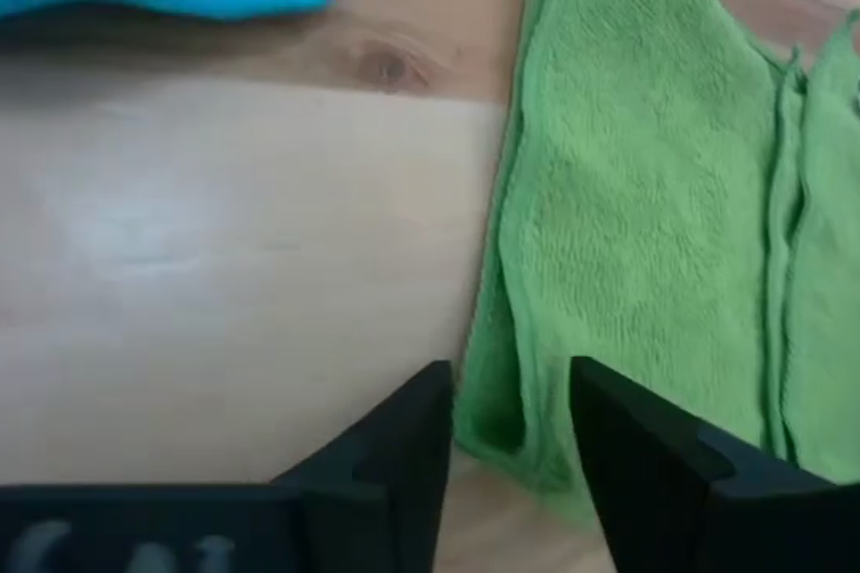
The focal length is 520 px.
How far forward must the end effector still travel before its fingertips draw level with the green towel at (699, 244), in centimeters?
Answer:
~6.7 cm
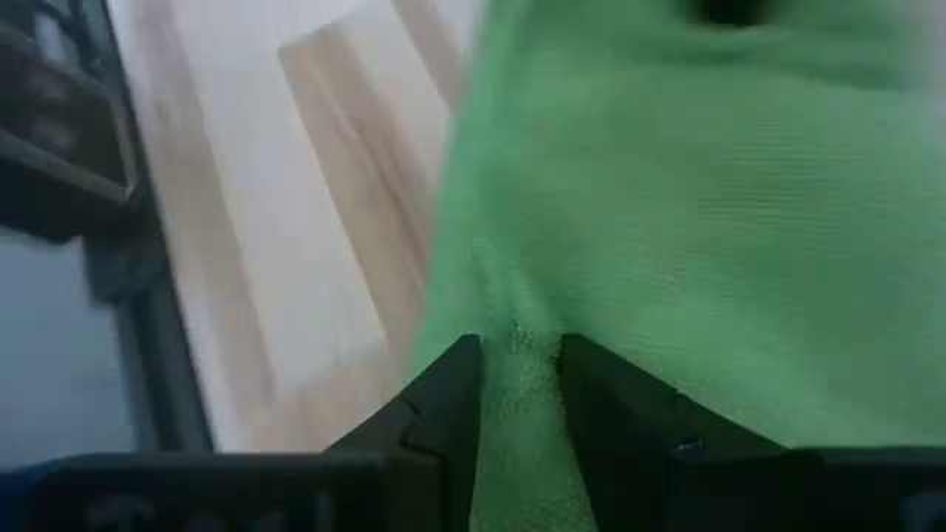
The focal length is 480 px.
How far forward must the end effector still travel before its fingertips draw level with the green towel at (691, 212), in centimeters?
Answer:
~2.1 cm
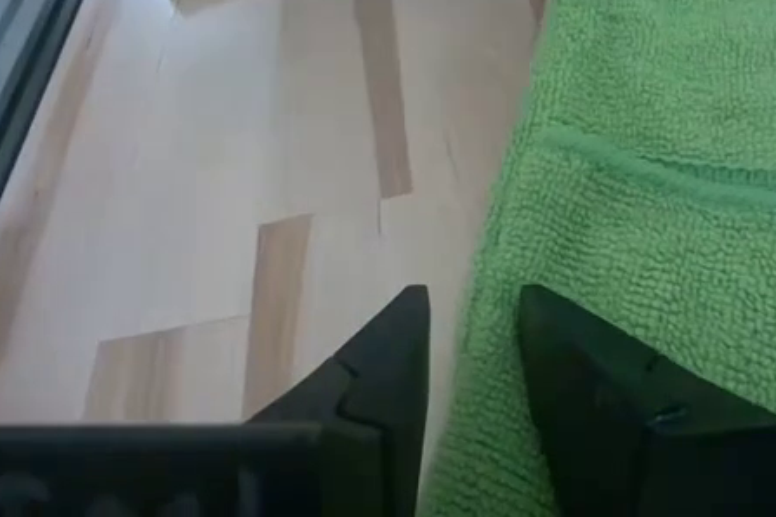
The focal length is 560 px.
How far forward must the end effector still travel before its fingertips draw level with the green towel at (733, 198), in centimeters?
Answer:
~1.3 cm
